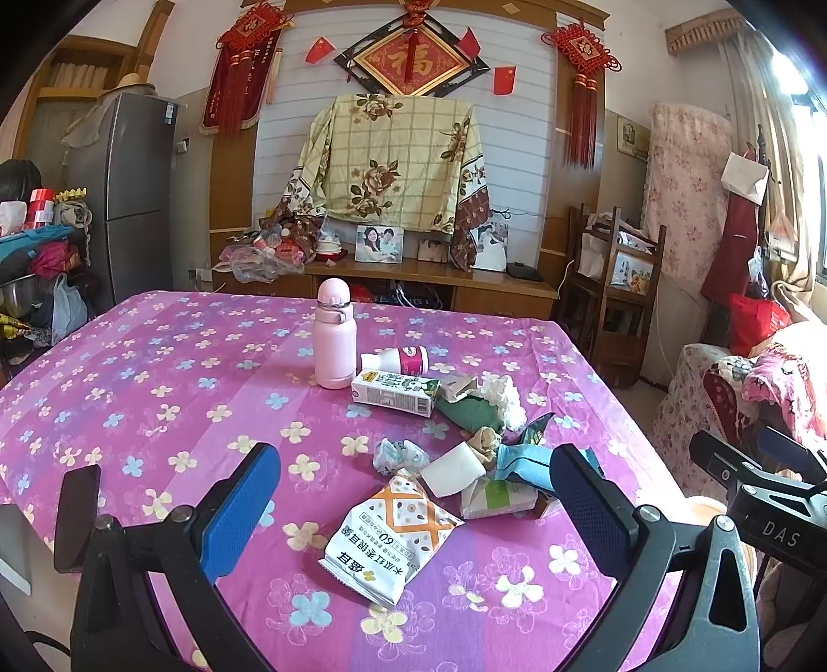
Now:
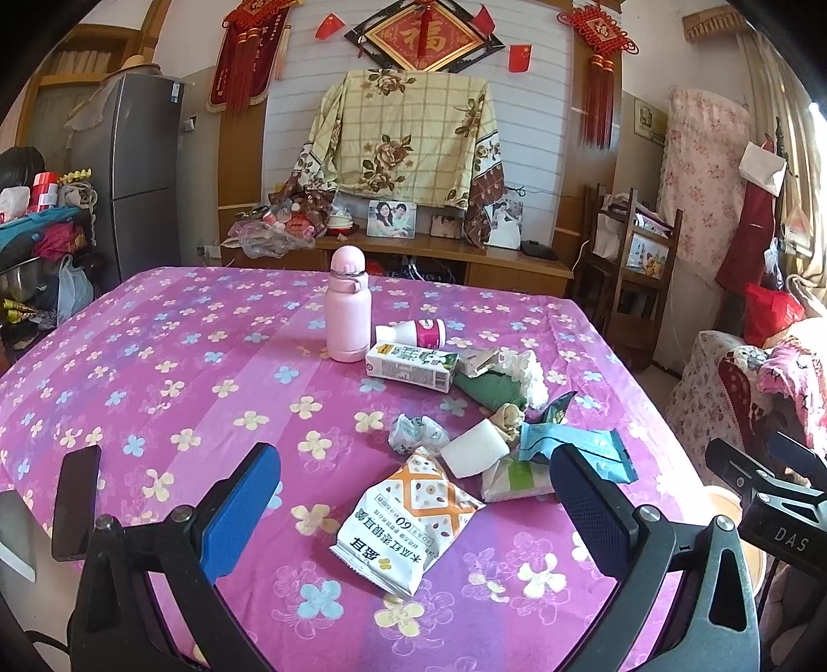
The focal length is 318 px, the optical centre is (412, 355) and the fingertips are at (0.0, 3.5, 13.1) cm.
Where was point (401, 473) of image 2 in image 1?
[384, 493]
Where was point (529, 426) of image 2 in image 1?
[507, 448]
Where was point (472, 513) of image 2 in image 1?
[451, 529]
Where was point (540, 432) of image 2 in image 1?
[516, 453]
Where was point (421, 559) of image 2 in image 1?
[403, 571]
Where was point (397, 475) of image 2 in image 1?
[379, 495]
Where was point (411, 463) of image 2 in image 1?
[393, 484]
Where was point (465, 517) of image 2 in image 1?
[444, 533]
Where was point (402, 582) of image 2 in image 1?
[386, 592]
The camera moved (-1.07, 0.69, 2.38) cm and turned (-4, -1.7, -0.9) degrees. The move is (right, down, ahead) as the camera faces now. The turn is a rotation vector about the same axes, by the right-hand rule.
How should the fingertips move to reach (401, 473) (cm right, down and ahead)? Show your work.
In image 1: (384, 493)
Lens distortion: small
Corrected for the turn = (384, 493) rotated by (4, 1.7, 0.9) degrees = (392, 467)
Shift in x = 392 - 401 = -9 px, too small to triangulate
Estimated depth ≈ 26.6 cm
Right of the camera ≈ -0.9 cm
Down from the camera ≈ 10.4 cm
Offset = (right, down, depth) - fingertips = (-0.9, 10.4, 26.6) - (0.0, 3.5, 13.1) = (-0.9, 6.9, 13.5) cm
Is that point where the fingertips would close? no
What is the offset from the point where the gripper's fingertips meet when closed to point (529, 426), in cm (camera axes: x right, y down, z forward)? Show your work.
In image 1: (507, 448)
Lens distortion: too large to triangulate
Estimated depth ≈ 32.7 cm
Right of the camera ≈ 12.9 cm
Down from the camera ≈ 7.9 cm
Offset = (right, down, depth) - fingertips = (12.9, 7.9, 32.7) - (0.0, 3.5, 13.1) = (12.9, 4.4, 19.6) cm
Is that point where the fingertips would close? no
